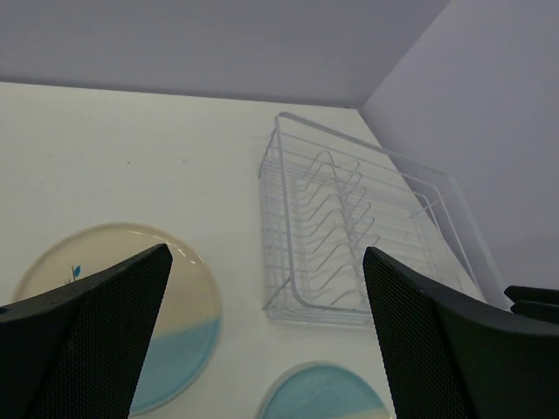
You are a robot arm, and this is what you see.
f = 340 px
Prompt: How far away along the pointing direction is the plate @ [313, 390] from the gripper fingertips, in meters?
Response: Around 0.016 m to go.

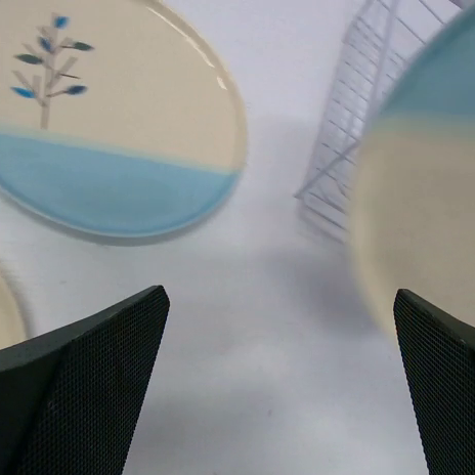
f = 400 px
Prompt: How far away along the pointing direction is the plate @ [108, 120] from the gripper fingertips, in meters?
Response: Around 0.175 m to go.

